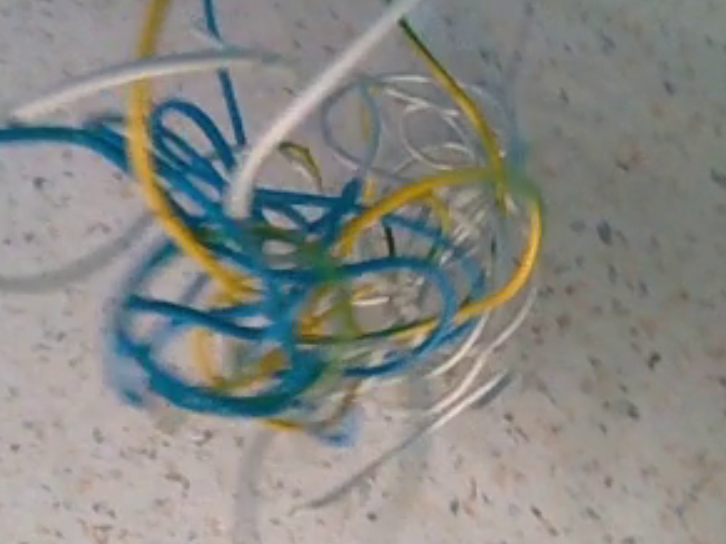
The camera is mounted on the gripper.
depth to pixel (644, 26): 9.0 inches
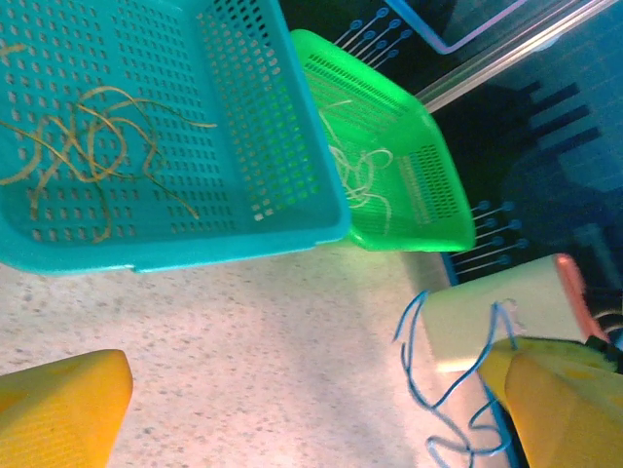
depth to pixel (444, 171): 25.1 inches
